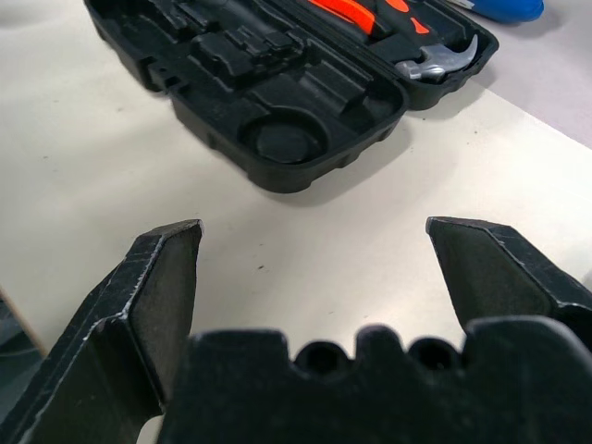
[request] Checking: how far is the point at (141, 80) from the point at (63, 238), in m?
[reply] Somewhere around 0.128 meters.
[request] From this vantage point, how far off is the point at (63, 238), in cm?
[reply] Somewhere near 18.6 centimeters.
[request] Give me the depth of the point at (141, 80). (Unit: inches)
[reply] It's 10.1 inches away.
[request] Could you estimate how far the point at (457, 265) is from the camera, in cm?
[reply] That's 9.0 centimeters.
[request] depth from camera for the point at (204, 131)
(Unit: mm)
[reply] 227 millimeters, roughly.
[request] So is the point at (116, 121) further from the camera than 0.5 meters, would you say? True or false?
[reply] False
